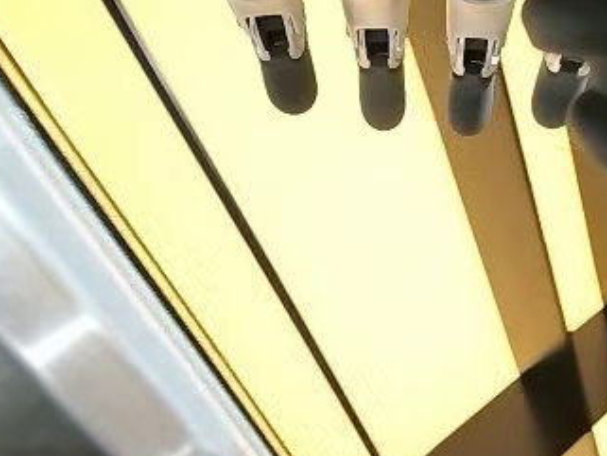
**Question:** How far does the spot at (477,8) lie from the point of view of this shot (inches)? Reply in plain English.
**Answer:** The depth of the spot at (477,8) is 5.7 in.

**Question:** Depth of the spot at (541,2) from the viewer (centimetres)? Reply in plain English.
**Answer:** In this image, the depth of the spot at (541,2) is roughly 6.2 cm.

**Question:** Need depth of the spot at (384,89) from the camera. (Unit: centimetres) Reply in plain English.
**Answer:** Measured from the camera, the spot at (384,89) is 18.6 cm away.

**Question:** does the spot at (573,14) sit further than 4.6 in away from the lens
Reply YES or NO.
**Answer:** NO

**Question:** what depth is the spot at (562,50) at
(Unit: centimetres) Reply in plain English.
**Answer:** The spot at (562,50) appears at a camera distance of 6.3 cm.

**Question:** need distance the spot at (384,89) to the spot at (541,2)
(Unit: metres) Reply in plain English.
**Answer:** The vector from the spot at (384,89) to the spot at (541,2) has a length of 0.126 m.

